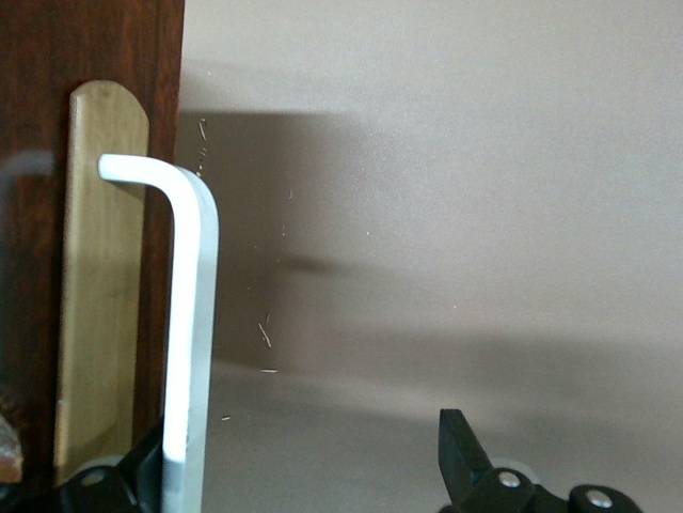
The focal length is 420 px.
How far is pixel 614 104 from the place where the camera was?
225 mm

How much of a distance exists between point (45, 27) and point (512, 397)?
265 millimetres

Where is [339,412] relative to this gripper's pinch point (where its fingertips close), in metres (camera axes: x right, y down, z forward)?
(0.007, 0.035, 0.102)

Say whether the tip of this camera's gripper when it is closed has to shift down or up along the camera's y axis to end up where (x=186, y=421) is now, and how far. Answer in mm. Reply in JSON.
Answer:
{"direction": "up", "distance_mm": 18}

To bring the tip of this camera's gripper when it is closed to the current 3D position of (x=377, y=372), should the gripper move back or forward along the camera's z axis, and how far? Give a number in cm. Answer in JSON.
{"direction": "forward", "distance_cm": 9.6}

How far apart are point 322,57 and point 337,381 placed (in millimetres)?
204

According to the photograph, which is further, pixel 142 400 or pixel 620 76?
pixel 620 76

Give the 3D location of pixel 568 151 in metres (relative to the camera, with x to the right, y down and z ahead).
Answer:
(0.125, -0.062, 0.231)

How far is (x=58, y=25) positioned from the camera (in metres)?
0.11

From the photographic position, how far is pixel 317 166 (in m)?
0.26

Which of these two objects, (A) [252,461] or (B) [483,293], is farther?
(A) [252,461]

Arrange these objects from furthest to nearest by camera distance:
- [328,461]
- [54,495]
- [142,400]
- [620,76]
[328,461], [620,76], [142,400], [54,495]

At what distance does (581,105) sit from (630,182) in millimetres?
50

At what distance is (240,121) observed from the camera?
0.885ft

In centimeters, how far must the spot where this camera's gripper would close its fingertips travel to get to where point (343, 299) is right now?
10.6

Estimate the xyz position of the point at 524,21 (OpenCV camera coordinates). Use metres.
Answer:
(0.102, -0.135, 0.232)

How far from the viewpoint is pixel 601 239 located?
22.9 centimetres

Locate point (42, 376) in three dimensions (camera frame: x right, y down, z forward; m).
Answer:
(-0.083, 0.032, 0.113)

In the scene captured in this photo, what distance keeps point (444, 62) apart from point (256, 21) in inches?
4.84

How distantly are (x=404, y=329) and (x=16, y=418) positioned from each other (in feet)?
0.63

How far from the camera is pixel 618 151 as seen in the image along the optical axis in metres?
0.23

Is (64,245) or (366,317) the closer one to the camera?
(64,245)

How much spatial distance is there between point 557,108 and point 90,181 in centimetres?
23.2

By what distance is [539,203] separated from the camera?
0.23m

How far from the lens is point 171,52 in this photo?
14.6 cm

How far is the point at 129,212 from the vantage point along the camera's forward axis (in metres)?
0.13

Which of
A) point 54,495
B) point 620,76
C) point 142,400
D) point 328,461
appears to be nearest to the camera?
point 54,495
